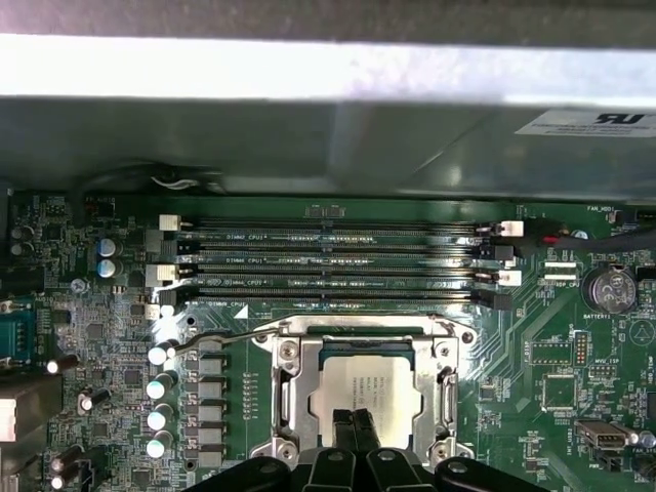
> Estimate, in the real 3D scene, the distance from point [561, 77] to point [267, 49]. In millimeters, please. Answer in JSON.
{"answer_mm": 27}
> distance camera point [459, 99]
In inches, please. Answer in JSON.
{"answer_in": 1.5}
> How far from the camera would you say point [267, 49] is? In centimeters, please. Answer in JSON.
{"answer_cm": 3.6}
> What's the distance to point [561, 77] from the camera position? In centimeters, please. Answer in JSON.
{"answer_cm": 3.7}
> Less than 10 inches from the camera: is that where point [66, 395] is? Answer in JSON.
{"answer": true}
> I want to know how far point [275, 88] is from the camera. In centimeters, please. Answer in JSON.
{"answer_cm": 3.7}
